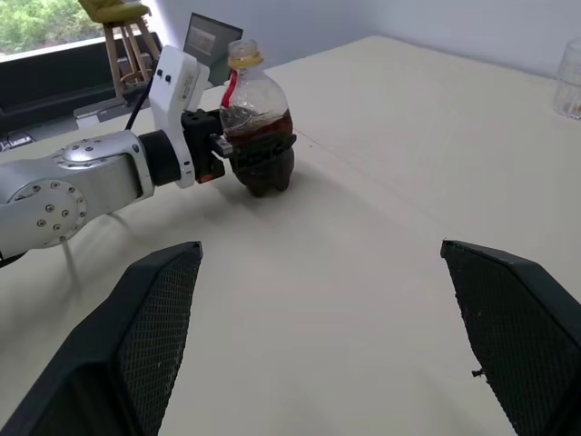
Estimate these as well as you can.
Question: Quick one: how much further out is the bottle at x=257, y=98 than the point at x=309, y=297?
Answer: Roughly 48 mm farther from the camera.

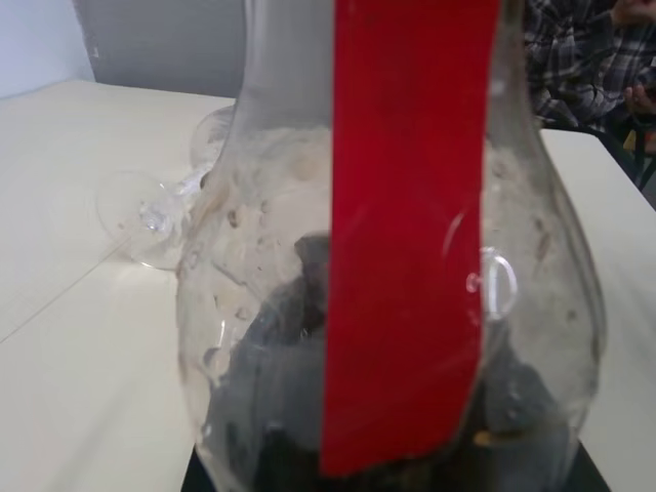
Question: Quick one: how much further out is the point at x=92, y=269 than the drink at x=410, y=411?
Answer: Roughly 202 mm farther from the camera.

